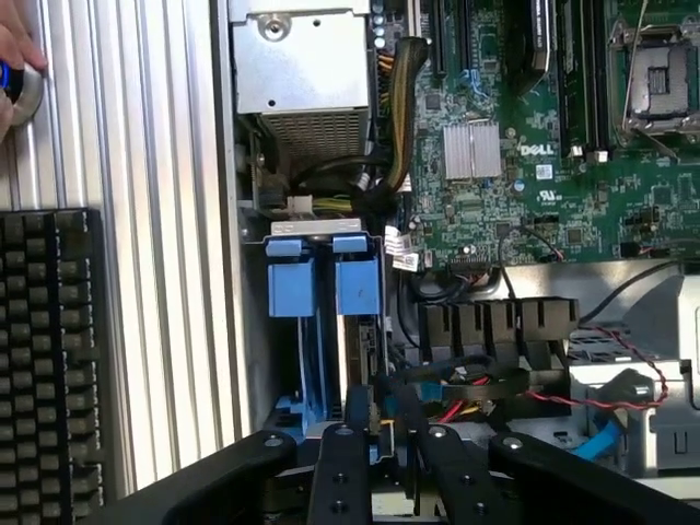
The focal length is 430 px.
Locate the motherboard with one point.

(x=569, y=185)

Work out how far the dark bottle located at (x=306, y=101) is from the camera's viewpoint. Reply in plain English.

This photo doesn't show any dark bottle.

